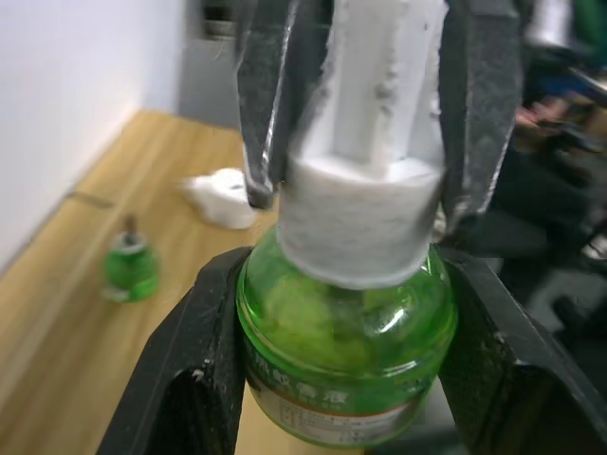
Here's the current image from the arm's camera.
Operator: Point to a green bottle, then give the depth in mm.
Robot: 341,352, 60 millimeters
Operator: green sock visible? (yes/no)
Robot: No.
